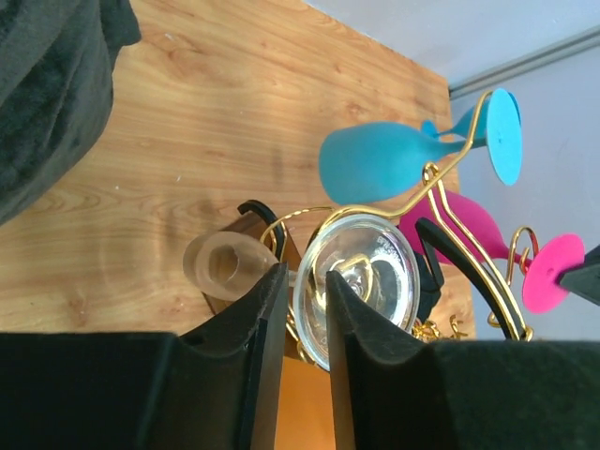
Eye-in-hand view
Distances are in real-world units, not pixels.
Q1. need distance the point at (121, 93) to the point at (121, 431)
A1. 409 mm

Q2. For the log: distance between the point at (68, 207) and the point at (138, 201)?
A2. 61 mm

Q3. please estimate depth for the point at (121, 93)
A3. 367 mm

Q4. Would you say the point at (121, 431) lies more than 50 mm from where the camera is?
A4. nope

